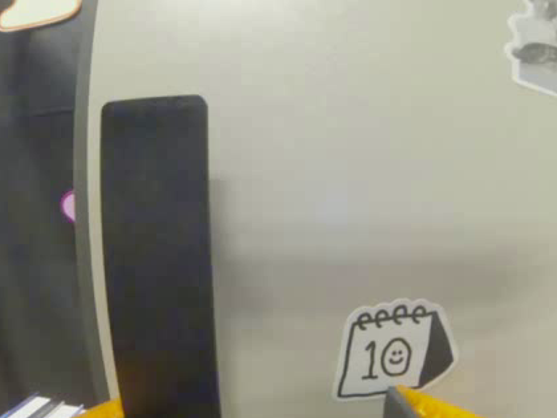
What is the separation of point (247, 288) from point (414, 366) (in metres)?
0.062

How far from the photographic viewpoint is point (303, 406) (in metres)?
0.127

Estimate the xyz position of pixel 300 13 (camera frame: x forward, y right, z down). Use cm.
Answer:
(12.7, 0.7, -7.2)

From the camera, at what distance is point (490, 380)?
0.127m

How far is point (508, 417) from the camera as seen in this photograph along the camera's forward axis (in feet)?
0.415

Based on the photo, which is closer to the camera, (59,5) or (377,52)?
(377,52)

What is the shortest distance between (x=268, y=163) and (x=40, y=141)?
0.595m

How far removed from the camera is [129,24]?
12.7 cm

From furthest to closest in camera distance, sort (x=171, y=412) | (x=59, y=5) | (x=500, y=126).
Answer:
(x=59, y=5)
(x=500, y=126)
(x=171, y=412)

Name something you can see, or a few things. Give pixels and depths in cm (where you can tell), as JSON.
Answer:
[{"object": "white cabinet door", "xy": [423, 185], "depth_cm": 12.7}, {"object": "calendar sticker", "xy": [394, 352], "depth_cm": 12.7}, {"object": "tall black handle strip", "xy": [163, 292]}]

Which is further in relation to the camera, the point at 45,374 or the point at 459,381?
the point at 45,374

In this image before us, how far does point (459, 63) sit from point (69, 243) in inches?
24.16

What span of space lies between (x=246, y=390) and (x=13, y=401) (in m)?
0.721

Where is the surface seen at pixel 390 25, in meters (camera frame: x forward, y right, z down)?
(0.126, 0.036, -0.068)

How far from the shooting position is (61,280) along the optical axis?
1.967ft

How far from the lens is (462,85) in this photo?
12.6cm

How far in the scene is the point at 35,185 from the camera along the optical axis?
0.594 meters

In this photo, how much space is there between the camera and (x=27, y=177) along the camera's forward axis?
0.592 metres
